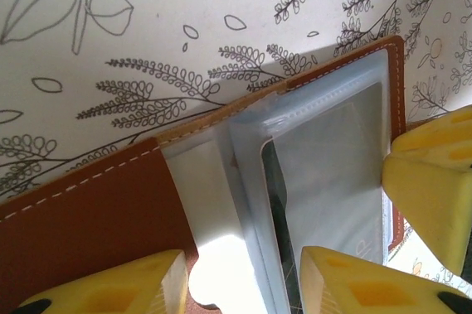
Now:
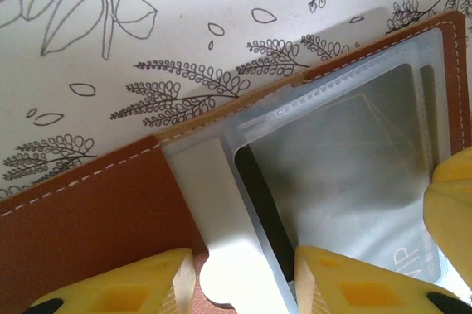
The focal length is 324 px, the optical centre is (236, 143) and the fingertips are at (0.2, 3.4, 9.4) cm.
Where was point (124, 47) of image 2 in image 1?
[96, 42]
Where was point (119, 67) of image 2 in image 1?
[90, 63]
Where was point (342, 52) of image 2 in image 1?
[301, 63]
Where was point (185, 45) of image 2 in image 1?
[160, 45]
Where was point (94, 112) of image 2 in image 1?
[59, 110]
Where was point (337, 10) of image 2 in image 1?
[297, 24]
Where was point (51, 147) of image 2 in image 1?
[5, 148]
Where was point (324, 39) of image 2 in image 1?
[286, 49]
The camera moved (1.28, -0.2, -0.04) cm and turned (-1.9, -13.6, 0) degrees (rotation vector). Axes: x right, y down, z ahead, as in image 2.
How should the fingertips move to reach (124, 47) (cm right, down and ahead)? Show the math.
Match in image 1: (96, 42)
Lens distortion: small
Without the rotation = (96, 42) rotated by (1.9, 13.6, 0) degrees = (179, 37)
Shift in x = 179 − 124 = 55 px
Pixels from centre = 179 − 236 = -57 px
Depth = (focal length × move right − pixels from centre × move ahead) ÷ shift = (324 × 1.28 − (-57) × (-0.04)) ÷ 55 = (414.72 − 2.28) ÷ 55 = 412.44 ÷ 55 = 7.5 cm
Right of the camera = (x − centre x) × depth ÷ focal length = (124 − 236) × 7.5 ÷ 324 = -2.6 cm
Down from the camera = (y − centre y) × depth ÷ focal length = (47 − 143) × 7.5 ÷ 324 = -2.2 cm
Offset = (right, down, depth) − fingertips = (-2.6, -2.2, 7.5) − (0.2, 3.4, 9.4) = (-2.8, -5.6, -1.9) cm
Between the fingers? no
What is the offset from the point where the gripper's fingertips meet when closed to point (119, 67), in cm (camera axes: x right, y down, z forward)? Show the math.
Match in image 1: (90, 63)
Lens distortion: small
Without the rotation = (90, 63) rotated by (1.9, 13.6, 0) degrees = (174, 58)
Shift in x = 174 − 119 = 55 px
Pixels from centre = 174 − 236 = -62 px
Depth = (focal length × move right − pixels from centre × move ahead) ÷ shift = (324 × 1.28 − (-62) × (-0.04)) ÷ 55 = (414.72 − 2.48) ÷ 55 = 412.24 ÷ 55 = 7.5 cm
Right of the camera = (x − centre x) × depth ÷ focal length = (119 − 236) × 7.5 ÷ 324 = -2.7 cm
Down from the camera = (y − centre y) × depth ÷ focal length = (67 − 143) × 7.5 ÷ 324 = -1.8 cm
Offset = (right, down, depth) − fingertips = (-2.7, -1.8, 7.5) − (0.2, 3.4, 9.4) = (-2.9, -5.2, -1.9) cm
Between the fingers? no
